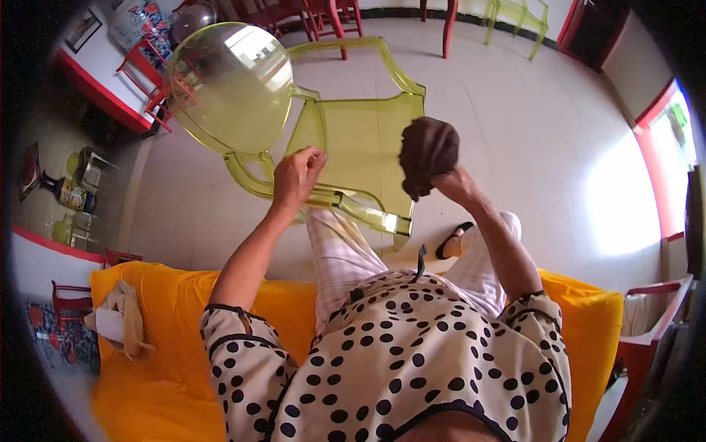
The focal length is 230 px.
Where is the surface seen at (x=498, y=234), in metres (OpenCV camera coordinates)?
(0.214, 0.018, 0.300)

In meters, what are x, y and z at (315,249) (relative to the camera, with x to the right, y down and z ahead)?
(-0.115, 0.068, 0.576)

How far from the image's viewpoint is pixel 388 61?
56.2 cm

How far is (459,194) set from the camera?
1.038 feet

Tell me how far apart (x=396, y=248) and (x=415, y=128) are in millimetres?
726

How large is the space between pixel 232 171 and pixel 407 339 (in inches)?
18.94

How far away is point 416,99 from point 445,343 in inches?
28.65

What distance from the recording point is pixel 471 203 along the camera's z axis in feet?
1.03

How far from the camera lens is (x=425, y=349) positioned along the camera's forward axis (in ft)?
0.68

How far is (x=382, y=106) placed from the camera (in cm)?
72.4

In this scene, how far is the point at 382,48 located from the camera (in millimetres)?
527

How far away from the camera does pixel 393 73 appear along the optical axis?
1.941ft

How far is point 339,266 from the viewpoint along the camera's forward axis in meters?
0.54

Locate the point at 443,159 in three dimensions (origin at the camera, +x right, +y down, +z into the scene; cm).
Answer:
(12.7, -9.6, 31.4)

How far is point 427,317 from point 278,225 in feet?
0.87

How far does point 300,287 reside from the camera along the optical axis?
54.3 cm

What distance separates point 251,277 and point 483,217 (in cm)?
36.9
